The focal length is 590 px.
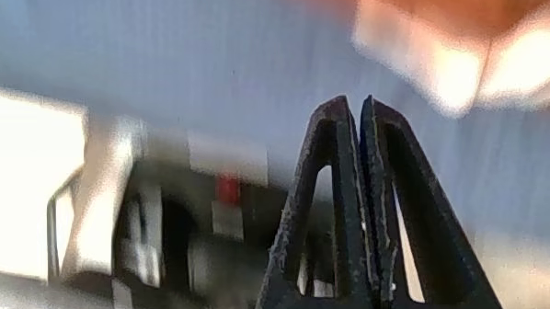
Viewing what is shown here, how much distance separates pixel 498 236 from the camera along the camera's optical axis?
11.39 inches

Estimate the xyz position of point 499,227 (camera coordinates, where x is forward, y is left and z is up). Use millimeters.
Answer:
(282, -108, -35)

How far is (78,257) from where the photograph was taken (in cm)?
85.1

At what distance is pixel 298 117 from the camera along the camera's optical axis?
29.6 centimetres

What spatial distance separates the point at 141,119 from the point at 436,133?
0.179 metres

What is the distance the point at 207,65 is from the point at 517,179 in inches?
6.34

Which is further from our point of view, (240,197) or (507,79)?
(240,197)

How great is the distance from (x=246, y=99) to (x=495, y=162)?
126mm

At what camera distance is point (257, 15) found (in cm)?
28.2

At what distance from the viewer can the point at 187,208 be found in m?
0.787

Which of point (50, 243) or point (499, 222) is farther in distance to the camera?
point (50, 243)

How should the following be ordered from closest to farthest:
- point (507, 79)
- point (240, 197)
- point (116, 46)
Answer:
point (507, 79) → point (116, 46) → point (240, 197)

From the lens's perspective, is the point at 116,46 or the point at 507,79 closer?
the point at 507,79

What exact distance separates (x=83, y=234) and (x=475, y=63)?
0.706m

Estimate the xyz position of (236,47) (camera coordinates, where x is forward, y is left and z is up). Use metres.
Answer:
(0.295, 0.019, 0.053)

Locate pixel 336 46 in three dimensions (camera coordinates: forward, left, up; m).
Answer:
(0.268, -0.028, 0.049)

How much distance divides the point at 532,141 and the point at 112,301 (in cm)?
35.6

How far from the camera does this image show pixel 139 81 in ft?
1.104

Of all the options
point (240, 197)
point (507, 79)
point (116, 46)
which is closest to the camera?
point (507, 79)

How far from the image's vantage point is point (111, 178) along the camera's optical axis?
0.795 metres

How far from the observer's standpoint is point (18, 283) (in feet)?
1.610

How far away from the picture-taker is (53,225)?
0.867 metres

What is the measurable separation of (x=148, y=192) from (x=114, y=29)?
19.82 inches
